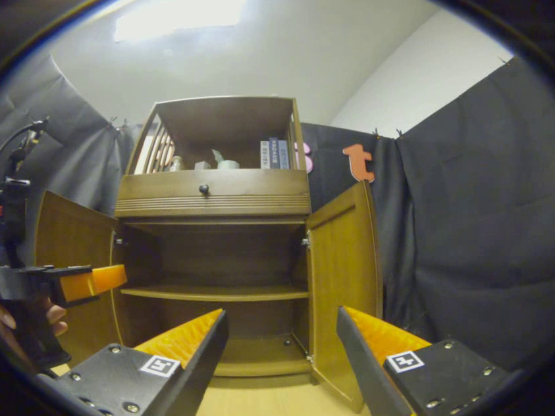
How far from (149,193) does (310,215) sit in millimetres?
460

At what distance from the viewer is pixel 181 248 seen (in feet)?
2.699

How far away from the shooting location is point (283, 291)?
0.597 metres

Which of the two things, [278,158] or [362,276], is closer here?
[362,276]

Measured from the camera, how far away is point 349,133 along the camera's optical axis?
1.255m

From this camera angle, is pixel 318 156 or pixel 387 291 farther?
pixel 318 156

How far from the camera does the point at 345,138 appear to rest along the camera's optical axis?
4.025ft

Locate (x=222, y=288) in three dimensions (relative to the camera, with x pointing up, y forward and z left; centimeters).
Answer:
(-31.4, 66.3, 19.1)

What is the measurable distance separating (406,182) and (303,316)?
41.62 inches

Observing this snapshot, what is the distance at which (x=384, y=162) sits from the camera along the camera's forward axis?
1179 mm

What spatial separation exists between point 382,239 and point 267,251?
23.95 inches

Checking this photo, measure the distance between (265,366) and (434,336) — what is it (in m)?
0.916

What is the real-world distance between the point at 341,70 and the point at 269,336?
266.2 centimetres

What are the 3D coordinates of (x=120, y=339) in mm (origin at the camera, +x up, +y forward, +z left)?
(-413, 358, 456)

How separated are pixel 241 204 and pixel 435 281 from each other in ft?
3.413

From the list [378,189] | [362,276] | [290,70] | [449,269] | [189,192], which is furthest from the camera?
[290,70]

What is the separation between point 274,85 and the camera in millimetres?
2000

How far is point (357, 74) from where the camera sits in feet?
5.868

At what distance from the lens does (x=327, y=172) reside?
110.5cm

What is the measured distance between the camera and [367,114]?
1777 mm

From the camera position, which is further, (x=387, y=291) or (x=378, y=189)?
(x=378, y=189)

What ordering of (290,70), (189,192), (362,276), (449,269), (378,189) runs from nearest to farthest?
(362,276), (189,192), (449,269), (378,189), (290,70)

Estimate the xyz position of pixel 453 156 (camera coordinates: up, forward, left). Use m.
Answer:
(0.338, 0.801, -0.926)
